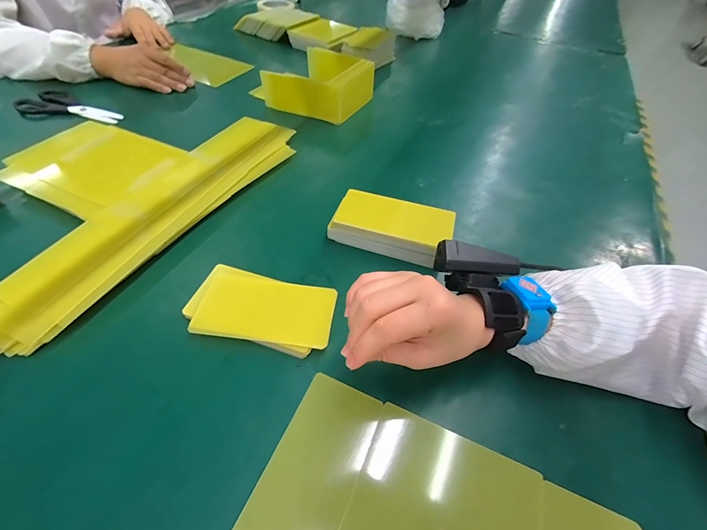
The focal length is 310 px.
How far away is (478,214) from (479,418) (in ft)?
0.93

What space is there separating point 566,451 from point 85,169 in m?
0.64

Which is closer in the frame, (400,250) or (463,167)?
(400,250)

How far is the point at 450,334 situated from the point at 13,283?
41.8cm

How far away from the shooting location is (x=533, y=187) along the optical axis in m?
0.49

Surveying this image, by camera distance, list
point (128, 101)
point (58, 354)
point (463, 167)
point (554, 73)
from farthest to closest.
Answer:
point (554, 73)
point (128, 101)
point (463, 167)
point (58, 354)

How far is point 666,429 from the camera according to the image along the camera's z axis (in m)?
0.27

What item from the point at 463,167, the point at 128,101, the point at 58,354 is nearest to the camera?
the point at 58,354

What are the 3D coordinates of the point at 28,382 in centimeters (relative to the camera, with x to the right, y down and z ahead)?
(-29.3, 10.5, 28.1)

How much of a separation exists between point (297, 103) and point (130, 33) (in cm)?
53.6

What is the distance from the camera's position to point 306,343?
301 millimetres

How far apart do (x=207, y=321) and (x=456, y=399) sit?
24.7 centimetres

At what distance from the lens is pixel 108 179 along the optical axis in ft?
1.36

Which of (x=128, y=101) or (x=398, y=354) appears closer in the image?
(x=398, y=354)

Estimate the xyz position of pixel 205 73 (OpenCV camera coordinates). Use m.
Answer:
(-0.369, -0.477, 0.775)

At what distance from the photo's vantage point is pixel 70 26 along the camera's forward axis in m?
0.75

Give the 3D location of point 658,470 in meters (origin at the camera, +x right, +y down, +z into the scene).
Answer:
(0.247, 0.166, 0.252)

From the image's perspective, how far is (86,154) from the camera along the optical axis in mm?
443

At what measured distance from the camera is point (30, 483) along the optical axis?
0.24 meters

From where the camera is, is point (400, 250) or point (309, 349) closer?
point (309, 349)

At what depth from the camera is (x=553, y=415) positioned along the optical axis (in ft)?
0.91

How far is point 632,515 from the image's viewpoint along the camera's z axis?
0.23 metres

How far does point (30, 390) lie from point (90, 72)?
656mm
